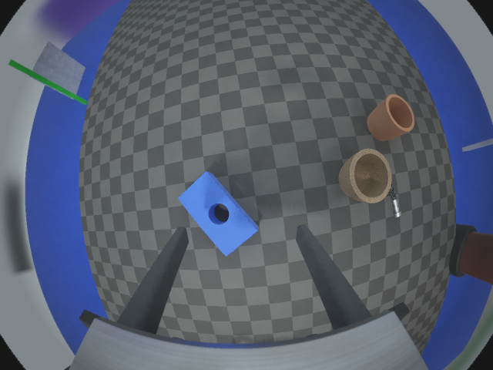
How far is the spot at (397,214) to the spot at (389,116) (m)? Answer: Roughly 0.104m
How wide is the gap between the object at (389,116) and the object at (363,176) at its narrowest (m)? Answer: Roughly 0.033m
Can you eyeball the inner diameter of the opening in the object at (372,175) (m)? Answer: Roughly 0.038m
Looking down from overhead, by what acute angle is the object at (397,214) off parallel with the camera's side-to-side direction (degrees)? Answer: Roughly 70 degrees
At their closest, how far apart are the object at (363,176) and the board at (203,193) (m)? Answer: Roughly 0.086m
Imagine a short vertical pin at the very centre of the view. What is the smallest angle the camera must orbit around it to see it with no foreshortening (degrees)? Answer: Roughly 83 degrees
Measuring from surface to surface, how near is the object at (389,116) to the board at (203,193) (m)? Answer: Roughly 0.160m
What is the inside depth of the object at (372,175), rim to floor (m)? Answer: Roughly 0.028m
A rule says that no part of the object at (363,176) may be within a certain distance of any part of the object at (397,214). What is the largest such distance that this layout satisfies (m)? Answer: Roughly 0.023m
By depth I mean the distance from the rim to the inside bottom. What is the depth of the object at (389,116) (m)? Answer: Roughly 0.041m
